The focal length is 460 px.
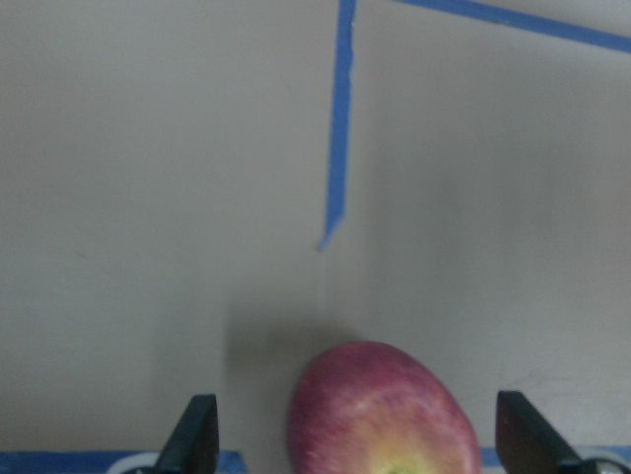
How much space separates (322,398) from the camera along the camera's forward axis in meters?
0.187

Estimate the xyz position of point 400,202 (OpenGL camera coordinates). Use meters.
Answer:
(0.039, 0.017, -0.235)

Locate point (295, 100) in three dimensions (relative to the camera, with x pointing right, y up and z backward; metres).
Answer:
(-0.014, 0.066, -0.224)

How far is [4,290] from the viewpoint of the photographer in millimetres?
197

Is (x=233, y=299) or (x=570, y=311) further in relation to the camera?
(x=570, y=311)

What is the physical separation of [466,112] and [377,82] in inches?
2.00

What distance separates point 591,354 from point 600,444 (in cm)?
5.2

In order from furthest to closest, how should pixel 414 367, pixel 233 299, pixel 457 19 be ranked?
pixel 457 19 → pixel 233 299 → pixel 414 367

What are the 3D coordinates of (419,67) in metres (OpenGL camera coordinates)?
(0.049, 0.086, -0.237)

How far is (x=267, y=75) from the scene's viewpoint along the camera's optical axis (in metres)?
0.221

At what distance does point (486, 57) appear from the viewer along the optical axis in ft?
0.803

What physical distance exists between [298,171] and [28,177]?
0.119 m

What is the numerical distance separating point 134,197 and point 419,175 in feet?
0.453

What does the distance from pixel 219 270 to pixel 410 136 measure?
0.382 ft

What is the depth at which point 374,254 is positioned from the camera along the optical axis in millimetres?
231

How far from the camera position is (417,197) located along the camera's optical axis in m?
0.236

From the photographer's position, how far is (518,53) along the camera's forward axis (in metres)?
0.249

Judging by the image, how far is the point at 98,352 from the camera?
204 millimetres

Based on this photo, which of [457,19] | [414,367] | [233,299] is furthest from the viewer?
[457,19]

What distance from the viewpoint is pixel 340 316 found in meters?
0.227

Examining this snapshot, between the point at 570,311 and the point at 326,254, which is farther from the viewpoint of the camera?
the point at 570,311

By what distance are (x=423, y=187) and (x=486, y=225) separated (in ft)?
0.134
